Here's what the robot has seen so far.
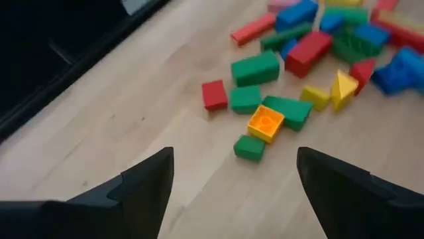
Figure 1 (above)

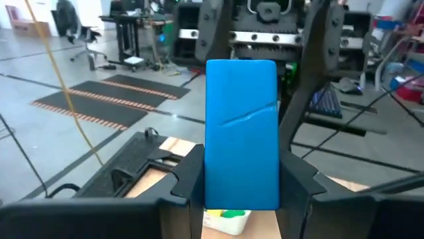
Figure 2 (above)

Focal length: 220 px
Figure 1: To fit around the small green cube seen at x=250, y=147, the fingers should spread 3.3 cm.
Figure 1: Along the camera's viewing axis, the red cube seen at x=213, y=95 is 28.3 cm out.
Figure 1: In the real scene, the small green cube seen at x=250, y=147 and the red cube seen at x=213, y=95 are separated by 8.7 cm, point to point.
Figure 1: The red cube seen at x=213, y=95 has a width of 3.1 cm.
